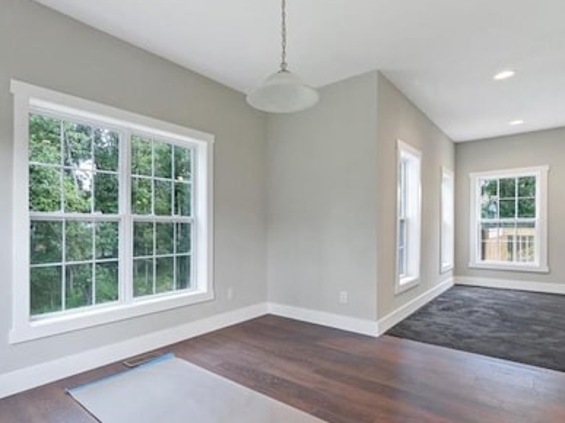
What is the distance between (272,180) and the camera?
181 inches

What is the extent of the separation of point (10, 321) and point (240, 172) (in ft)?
9.01

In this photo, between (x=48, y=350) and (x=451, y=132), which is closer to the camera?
(x=48, y=350)

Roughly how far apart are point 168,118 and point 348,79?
78.1 inches

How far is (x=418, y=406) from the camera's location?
2.40 meters

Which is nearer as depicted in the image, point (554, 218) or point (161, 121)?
point (161, 121)

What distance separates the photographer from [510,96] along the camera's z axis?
5079 mm

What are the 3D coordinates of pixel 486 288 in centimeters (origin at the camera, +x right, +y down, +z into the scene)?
(346, 137, 707)

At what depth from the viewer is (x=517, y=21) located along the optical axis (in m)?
3.21

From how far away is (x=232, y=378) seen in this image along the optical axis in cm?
259

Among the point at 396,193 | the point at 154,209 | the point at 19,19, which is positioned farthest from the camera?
the point at 396,193

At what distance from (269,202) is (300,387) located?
2477 millimetres

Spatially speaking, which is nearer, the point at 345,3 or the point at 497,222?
the point at 345,3

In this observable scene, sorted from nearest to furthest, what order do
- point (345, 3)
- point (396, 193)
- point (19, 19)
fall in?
point (19, 19) < point (345, 3) < point (396, 193)

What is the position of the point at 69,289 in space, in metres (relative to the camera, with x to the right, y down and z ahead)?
(-1.66, 0.60, 2.51)

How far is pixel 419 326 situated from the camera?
429 cm

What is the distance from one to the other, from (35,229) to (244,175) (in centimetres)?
242

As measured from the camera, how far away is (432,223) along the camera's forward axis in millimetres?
5943

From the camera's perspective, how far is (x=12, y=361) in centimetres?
209

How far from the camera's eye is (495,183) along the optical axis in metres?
7.35

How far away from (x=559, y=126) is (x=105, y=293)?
7.33 m

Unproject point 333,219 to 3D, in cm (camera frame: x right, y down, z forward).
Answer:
(50, 9, 414)

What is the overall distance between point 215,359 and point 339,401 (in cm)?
107
